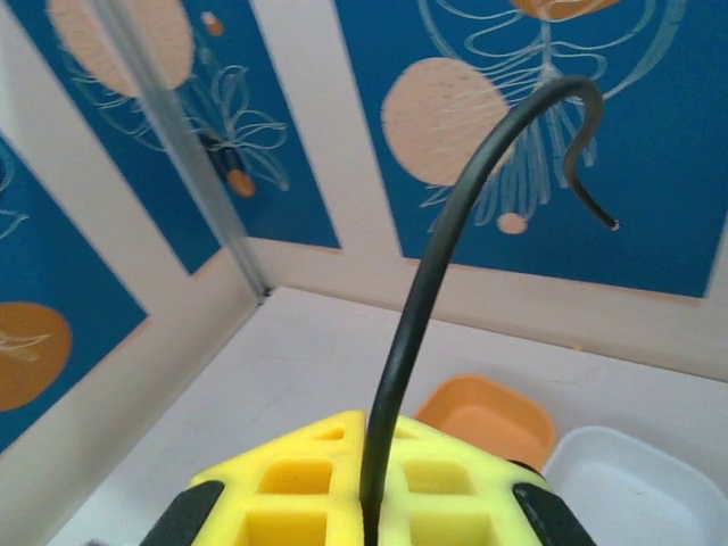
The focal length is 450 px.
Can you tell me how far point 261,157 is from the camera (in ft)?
2.514

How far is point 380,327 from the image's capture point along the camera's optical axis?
82.7cm

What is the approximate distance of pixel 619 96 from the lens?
1.444 ft

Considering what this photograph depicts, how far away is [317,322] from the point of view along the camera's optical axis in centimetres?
88.3

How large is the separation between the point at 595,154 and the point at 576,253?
0.142 metres

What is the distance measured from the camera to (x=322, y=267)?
892 mm

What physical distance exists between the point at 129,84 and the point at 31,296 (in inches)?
14.65

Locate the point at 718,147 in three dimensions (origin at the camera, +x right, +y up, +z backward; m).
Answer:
(0.344, 0.121, -0.427)

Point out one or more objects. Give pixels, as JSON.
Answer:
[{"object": "black cable", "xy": [449, 245]}]

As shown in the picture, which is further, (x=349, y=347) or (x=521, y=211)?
(x=349, y=347)

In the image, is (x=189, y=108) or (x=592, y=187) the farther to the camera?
(x=189, y=108)

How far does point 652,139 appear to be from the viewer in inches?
17.74

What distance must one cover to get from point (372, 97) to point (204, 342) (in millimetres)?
628

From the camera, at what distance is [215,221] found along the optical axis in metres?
0.915

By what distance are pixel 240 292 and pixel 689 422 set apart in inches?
32.92

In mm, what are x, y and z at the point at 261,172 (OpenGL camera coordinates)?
(-179, 179, -792)

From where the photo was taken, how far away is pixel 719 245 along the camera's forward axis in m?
0.486

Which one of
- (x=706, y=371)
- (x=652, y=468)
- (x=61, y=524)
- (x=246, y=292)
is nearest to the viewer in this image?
(x=652, y=468)
